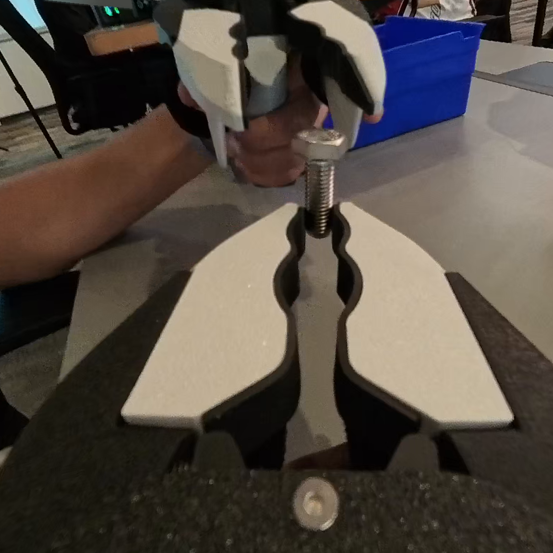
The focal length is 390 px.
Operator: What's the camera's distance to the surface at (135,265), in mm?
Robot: The camera is 356 mm from the surface at (135,265).
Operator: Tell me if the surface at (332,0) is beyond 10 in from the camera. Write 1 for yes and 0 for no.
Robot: 0
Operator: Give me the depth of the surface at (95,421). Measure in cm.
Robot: About 6.9 cm.
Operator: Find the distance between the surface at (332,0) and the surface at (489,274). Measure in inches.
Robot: Best guess: 7.6 in.
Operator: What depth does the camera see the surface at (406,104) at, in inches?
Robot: Around 16.4 in.
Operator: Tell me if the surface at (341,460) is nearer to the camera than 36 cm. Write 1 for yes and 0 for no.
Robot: 1
